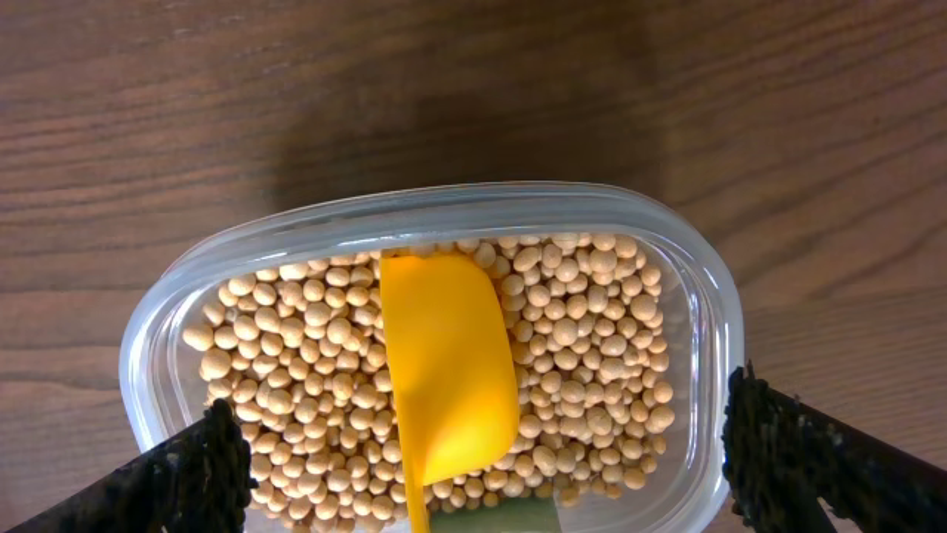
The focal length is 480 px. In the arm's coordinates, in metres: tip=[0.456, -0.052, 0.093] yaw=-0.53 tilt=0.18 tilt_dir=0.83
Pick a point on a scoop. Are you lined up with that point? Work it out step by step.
Scoop: pixel (446, 332)
Where the gripper would land: (464, 359)
Error right in the image ≈ -0.005 m
Error up in the image ≈ 0.008 m
Image right, in the arm's axes = (cos(yaw), sin(yaw)) = (cos(-0.53), sin(-0.53)) = (0.863, -0.506)
Image up, in the arm's axes = (-sin(yaw), cos(yaw)) = (0.506, 0.863)
Move = error right × image right + error up × image up = -0.005 × (0.863, -0.506) + 0.008 × (0.506, 0.863) = (0.000, 0.009) m
Goal = tip + move = (0.456, -0.052) + (0.000, 0.009) = (0.456, -0.043) m
Distance to move = √(0.000² + 0.009²) = 0.009 m
Lined up (within 0.02 m)? 0.009 < 0.02, so yes
